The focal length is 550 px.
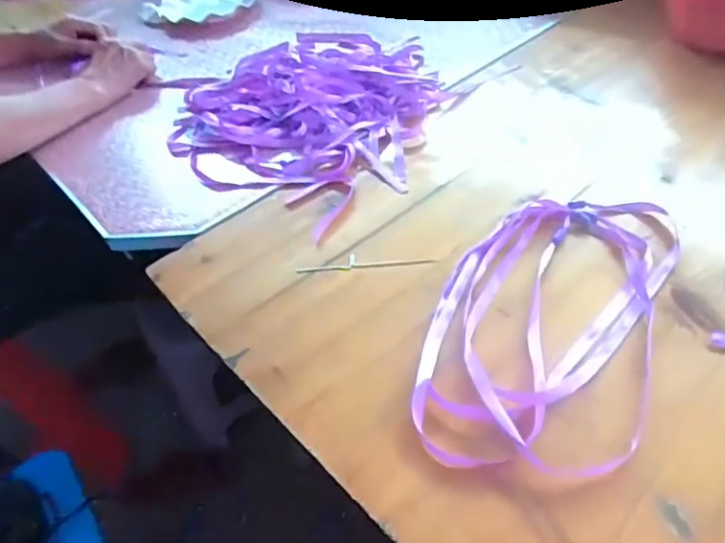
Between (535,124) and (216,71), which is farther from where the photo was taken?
(216,71)

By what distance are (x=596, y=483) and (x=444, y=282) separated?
18.7 cm

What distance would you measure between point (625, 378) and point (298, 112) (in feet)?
1.52

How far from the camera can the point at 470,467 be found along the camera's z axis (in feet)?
1.11

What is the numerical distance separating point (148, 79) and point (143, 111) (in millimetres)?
96

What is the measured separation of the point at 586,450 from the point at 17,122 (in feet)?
2.33

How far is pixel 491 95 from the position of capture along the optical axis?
2.244 ft

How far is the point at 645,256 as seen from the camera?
0.44m

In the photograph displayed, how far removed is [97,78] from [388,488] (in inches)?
26.75

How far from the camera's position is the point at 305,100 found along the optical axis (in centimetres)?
66.4

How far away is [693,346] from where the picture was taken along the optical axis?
0.38 m

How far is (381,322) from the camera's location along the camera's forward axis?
0.43 metres

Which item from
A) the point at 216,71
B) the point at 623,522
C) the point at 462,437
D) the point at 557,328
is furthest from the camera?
the point at 216,71

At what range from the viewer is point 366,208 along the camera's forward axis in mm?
542

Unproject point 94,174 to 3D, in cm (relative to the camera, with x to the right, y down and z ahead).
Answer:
(-31.2, -11.2, 63.9)

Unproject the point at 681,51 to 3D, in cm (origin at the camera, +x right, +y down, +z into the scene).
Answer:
(41.5, -28.6, 71.1)

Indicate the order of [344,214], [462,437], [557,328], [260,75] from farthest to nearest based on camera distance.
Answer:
[260,75], [344,214], [557,328], [462,437]

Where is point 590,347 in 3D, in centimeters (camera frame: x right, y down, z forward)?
(16.4, 5.4, 39.4)

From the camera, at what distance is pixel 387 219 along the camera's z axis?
1.747 feet

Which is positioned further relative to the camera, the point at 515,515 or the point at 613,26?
the point at 613,26

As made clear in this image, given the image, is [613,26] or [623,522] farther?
[613,26]

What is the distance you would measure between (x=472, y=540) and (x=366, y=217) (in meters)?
0.31

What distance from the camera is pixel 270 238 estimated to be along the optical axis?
523 millimetres
